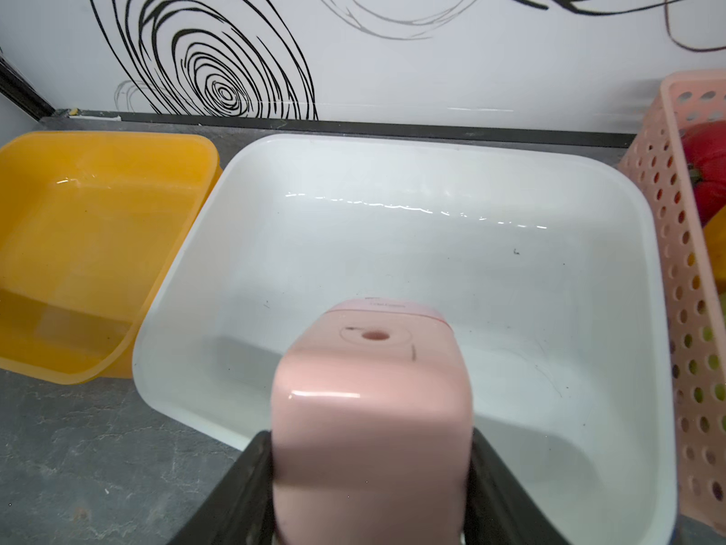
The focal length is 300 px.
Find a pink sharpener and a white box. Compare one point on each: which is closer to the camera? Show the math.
Pink sharpener: pixel (370, 392), depth ≈ 7.1 cm
White box: pixel (410, 151), depth ≈ 27.1 cm
Compare the depths: 7.1 < 27.1
Closer: pink sharpener
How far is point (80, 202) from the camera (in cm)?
42.8
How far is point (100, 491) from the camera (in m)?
0.270
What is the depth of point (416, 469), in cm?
7.2
